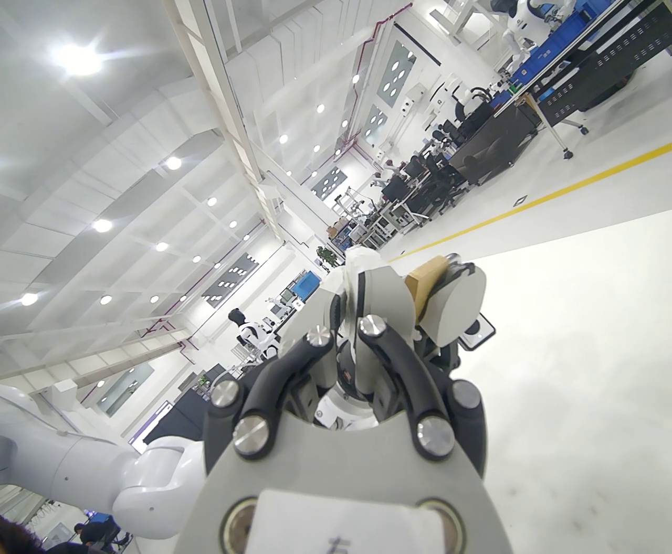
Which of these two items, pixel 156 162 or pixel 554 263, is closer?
pixel 554 263

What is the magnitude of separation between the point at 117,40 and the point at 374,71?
17.637 feet

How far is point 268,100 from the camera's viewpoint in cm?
394.2

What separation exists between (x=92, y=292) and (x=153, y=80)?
3558 millimetres

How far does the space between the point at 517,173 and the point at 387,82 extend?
4.379 m

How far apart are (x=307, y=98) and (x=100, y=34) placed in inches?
141.30

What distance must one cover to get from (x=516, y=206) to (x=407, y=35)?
16.263 feet

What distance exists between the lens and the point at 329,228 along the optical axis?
5.749 metres

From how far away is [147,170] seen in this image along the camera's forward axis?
3.179 m

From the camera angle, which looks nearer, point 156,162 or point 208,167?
point 156,162

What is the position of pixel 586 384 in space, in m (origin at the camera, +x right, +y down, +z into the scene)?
(0.260, 0.131, 0.241)

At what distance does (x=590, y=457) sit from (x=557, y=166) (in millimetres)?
2987

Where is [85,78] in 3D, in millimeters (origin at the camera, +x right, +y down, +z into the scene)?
(-2382, -1707, 2044)

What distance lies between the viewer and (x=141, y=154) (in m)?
2.955

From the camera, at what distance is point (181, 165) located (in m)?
3.755

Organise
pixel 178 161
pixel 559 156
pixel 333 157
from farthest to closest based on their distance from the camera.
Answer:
1. pixel 333 157
2. pixel 178 161
3. pixel 559 156

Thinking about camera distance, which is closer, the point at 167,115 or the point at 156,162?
the point at 167,115

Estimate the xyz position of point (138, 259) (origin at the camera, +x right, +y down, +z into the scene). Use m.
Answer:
(-3.652, -0.016, 4.348)

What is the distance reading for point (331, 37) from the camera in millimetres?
3853

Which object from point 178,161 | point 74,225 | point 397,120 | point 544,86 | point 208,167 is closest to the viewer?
point 544,86

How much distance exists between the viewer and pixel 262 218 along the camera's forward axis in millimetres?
6827

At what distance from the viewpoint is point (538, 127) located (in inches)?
144.63

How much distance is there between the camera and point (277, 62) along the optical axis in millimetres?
3495
